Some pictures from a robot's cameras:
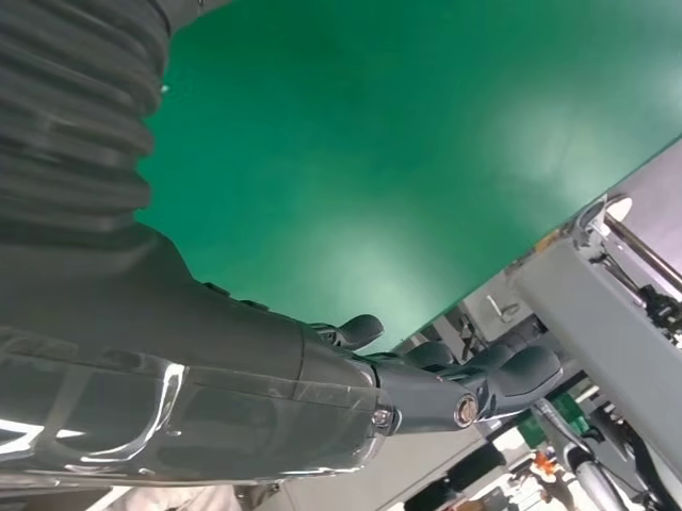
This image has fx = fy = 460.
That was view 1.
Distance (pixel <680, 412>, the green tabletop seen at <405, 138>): 113 cm
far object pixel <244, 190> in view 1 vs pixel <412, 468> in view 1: pixel <412, 468> in view 1
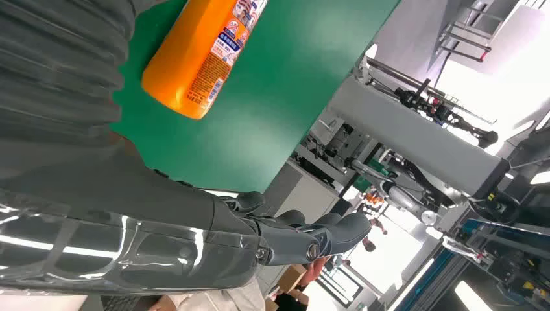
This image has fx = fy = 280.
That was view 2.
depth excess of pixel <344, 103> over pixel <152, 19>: 120 cm
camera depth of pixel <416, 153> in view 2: 137 cm
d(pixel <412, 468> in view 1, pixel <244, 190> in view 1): 193 cm
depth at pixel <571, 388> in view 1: 184 cm
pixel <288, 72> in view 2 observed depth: 57 cm
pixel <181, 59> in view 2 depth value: 31 cm
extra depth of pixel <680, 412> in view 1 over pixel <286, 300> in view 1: 57 cm
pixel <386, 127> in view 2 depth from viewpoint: 142 cm
